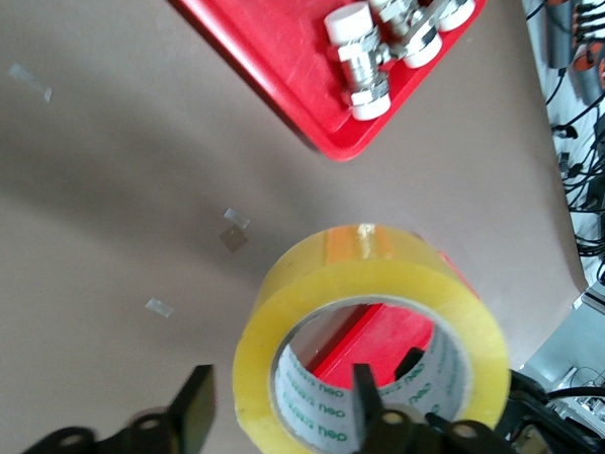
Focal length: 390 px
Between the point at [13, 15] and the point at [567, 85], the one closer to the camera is the point at [13, 15].
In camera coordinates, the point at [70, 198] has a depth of 34.1 centimetres.
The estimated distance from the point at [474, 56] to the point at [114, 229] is 46.5 centimetres.
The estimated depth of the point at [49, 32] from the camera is 28.6 centimetres.
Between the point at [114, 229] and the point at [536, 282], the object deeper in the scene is the point at [536, 282].
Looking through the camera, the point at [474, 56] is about 49.0 centimetres away.
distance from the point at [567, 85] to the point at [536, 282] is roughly 46.1 centimetres
